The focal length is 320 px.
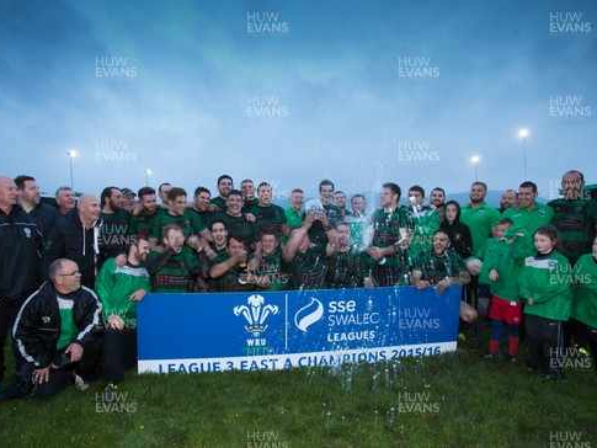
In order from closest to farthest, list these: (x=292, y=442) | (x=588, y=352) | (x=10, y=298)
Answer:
(x=292, y=442) → (x=10, y=298) → (x=588, y=352)

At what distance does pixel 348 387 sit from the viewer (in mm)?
4772

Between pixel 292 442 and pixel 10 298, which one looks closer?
pixel 292 442

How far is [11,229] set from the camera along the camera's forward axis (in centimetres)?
444

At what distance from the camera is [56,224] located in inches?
201

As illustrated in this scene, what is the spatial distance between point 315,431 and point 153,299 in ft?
9.77

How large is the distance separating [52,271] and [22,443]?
2.09 metres

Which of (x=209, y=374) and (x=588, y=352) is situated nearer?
(x=209, y=374)

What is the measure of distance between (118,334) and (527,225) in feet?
25.6

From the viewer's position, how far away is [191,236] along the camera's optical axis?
5.77 meters

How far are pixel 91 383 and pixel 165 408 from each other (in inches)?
60.2

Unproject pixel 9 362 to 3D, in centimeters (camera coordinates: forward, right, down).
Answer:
(543, -518, 248)

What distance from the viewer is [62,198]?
6.38 metres

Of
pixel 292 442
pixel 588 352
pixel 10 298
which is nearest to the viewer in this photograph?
pixel 292 442

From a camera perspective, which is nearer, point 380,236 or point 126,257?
point 126,257

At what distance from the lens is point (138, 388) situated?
14.9 ft

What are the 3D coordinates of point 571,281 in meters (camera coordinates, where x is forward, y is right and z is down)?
(5.48, 4.34, 0.92)

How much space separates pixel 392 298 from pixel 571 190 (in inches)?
162

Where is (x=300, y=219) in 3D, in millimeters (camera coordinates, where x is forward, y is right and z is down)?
(7626, 33, -100)

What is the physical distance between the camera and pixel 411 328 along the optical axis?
581 cm

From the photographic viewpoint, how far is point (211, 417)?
13.0ft

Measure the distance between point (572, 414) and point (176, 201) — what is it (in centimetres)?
673

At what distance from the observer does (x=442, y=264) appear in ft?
20.1
